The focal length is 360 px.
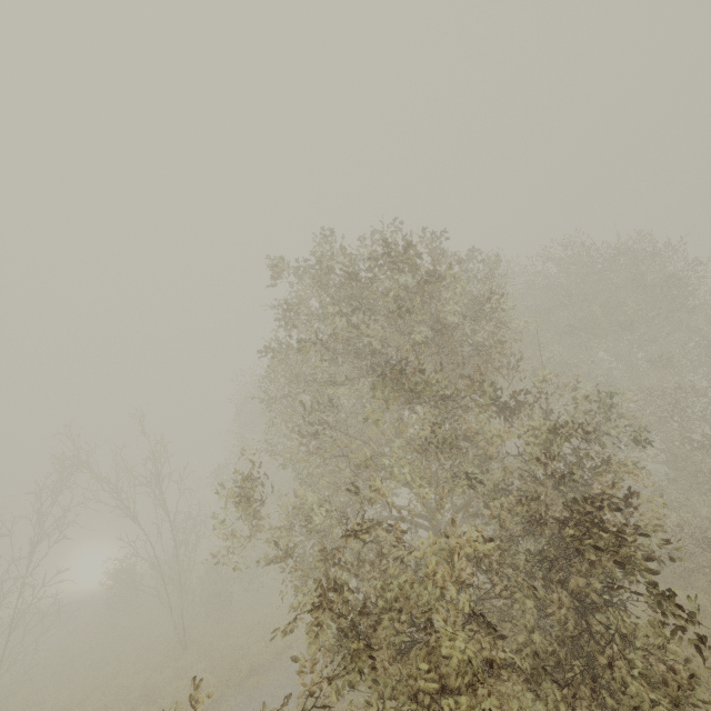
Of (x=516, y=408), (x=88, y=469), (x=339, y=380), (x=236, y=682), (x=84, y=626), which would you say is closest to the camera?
(x=516, y=408)

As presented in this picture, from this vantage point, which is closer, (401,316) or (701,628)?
(401,316)

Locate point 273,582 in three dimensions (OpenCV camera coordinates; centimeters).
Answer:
(-509, 1417, 2217)

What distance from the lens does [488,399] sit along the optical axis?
6.88 m

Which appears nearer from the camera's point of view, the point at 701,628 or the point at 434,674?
the point at 434,674

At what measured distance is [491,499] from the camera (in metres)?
6.09

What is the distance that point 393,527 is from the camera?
4977 mm

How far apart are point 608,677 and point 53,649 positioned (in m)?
26.3

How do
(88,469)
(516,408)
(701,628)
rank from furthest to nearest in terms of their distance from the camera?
(88,469)
(701,628)
(516,408)

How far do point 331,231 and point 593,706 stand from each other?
955 cm

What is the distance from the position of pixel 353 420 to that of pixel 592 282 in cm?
1485

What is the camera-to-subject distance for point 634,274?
17.0 meters

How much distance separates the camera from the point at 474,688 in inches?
135

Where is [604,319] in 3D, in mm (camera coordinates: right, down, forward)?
(11165, -1616, 15914)

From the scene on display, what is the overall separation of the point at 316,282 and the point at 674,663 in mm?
8765

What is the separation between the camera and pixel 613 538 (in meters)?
4.95

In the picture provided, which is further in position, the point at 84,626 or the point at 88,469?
the point at 84,626

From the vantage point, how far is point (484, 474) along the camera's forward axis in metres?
6.93

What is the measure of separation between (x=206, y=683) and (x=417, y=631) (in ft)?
42.9

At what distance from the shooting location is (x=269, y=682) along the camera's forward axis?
1258 centimetres

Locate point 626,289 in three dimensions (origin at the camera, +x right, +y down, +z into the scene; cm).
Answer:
(1314, -321, 1727)

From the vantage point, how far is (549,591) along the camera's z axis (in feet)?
19.8
